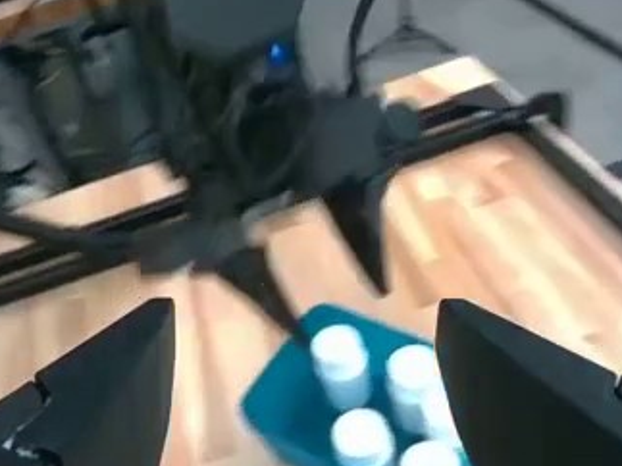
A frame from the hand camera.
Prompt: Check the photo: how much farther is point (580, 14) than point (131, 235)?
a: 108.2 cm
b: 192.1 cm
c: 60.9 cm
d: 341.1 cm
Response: b

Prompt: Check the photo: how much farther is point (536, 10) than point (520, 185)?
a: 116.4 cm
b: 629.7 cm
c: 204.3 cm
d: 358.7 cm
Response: c

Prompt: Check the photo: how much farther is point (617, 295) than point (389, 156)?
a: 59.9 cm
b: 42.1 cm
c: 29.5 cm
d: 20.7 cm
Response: d

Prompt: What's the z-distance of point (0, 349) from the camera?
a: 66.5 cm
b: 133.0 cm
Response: a

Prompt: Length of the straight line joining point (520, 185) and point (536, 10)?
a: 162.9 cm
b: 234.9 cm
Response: b

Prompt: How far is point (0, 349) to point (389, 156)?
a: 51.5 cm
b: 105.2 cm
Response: a

